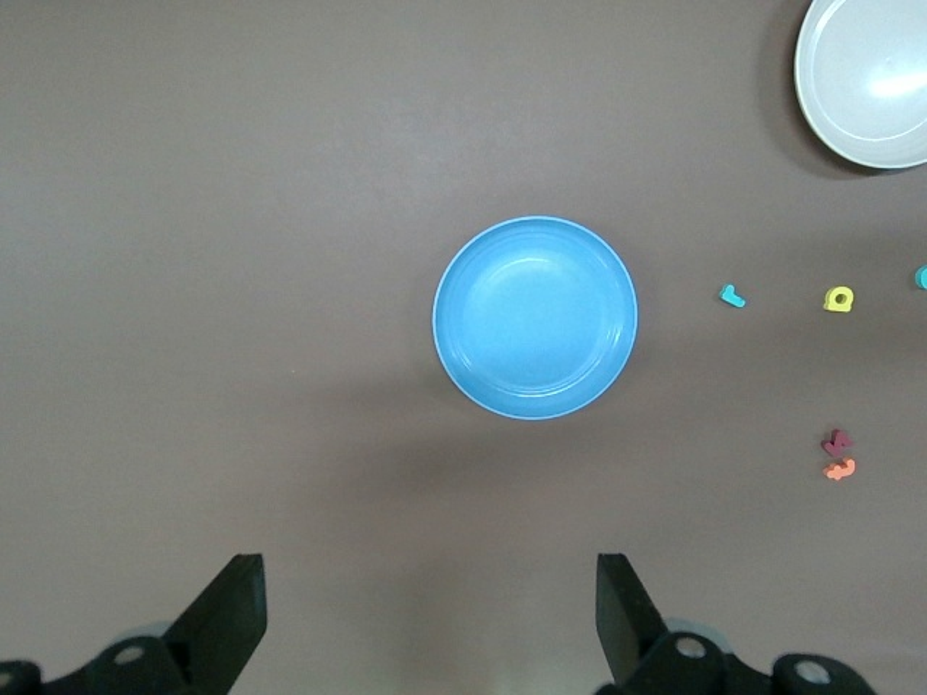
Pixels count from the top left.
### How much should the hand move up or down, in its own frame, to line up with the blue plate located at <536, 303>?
Up by 7.7 centimetres

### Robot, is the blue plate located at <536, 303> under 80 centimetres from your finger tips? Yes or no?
Yes

